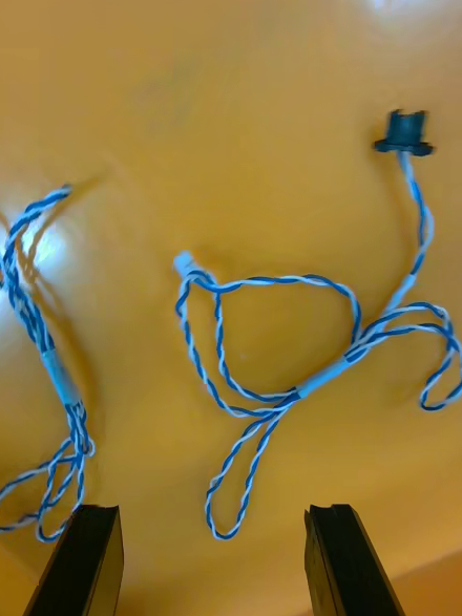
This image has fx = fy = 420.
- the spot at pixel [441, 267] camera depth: 0.129 meters
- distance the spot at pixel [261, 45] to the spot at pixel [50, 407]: 0.132 meters
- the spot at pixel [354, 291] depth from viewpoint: 0.131 meters
